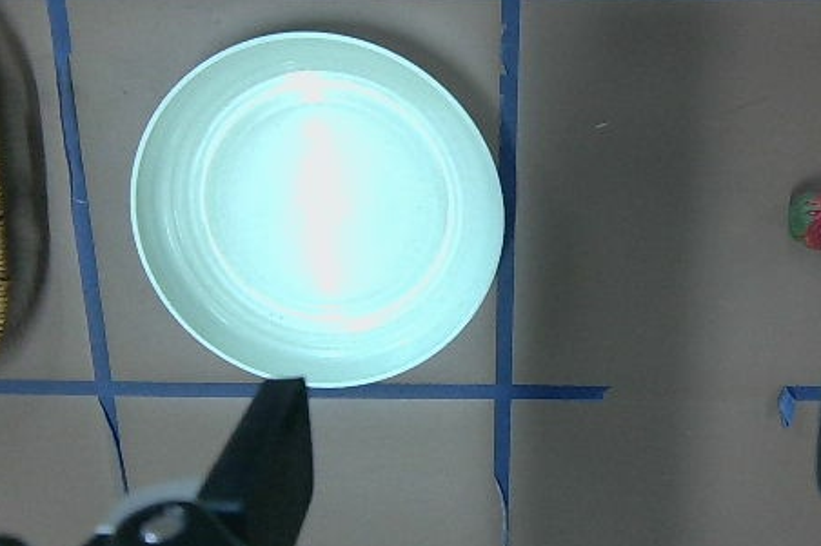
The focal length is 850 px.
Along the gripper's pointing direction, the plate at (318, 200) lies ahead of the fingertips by 30.5 cm.
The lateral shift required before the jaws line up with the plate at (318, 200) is 11.8 cm left.
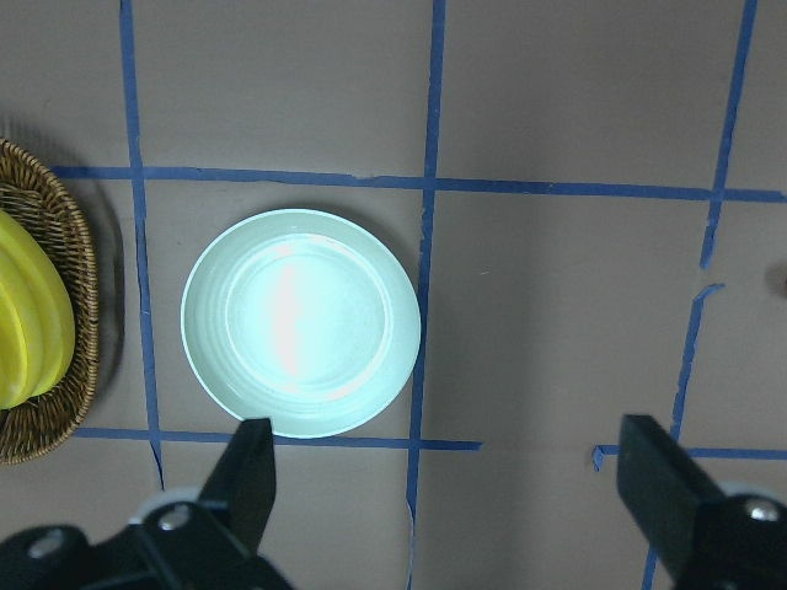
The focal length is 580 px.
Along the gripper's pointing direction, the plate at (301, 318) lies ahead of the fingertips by 32.6 cm.
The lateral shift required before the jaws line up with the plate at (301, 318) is 10.5 cm left.
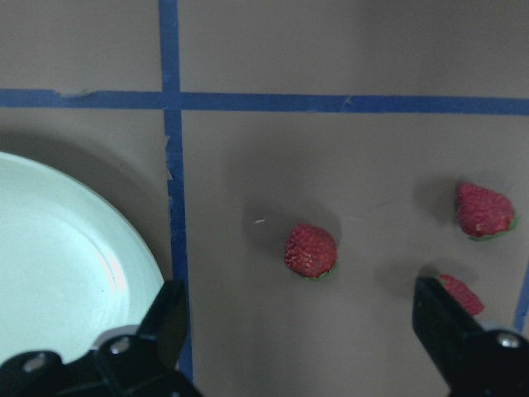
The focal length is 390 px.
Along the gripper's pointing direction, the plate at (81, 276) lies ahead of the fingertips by 7.1 cm.
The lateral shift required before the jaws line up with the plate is 13.0 cm left.
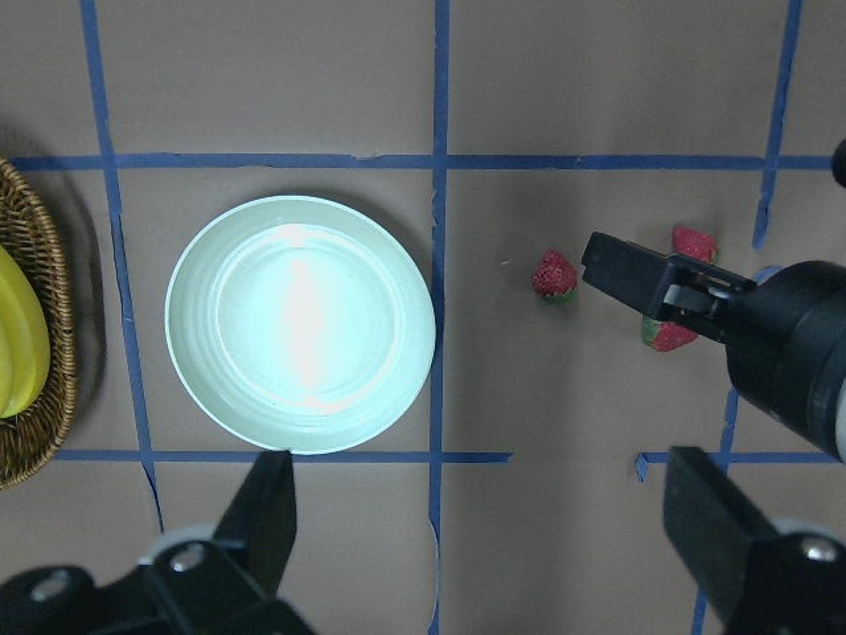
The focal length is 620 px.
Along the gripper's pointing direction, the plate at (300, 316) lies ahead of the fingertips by 30.7 cm.
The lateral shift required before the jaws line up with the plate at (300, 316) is 11.9 cm left.
